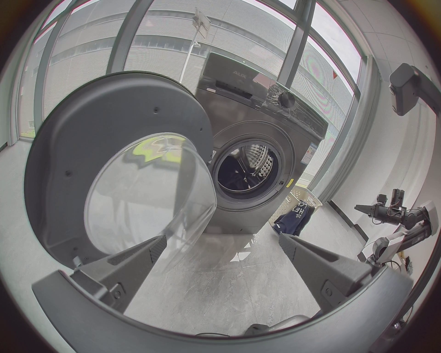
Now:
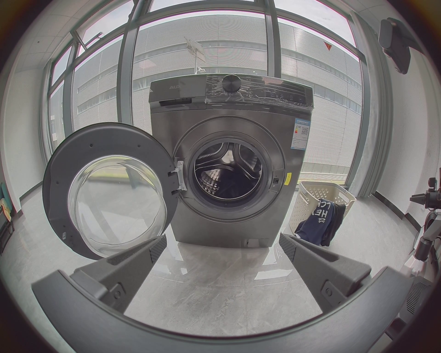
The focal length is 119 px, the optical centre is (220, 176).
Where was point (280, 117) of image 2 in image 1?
[304, 138]
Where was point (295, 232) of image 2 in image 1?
[275, 222]
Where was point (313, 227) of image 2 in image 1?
[291, 220]
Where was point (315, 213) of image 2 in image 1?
[295, 210]
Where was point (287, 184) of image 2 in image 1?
[288, 186]
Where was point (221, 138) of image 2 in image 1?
[260, 140]
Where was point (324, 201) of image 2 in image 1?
[303, 202]
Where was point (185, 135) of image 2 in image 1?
[230, 126]
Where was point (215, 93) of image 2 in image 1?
[273, 101]
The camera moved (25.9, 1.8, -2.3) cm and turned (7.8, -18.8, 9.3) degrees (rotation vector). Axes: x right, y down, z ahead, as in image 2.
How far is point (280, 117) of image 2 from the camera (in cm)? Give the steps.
Same point in image 1: (304, 138)
Lens distortion: too large to triangulate
Estimated depth ≈ 34.6 cm
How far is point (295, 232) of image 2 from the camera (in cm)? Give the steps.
Same point in image 1: (275, 222)
Lens distortion: too large to triangulate
Estimated depth ≈ 62.2 cm
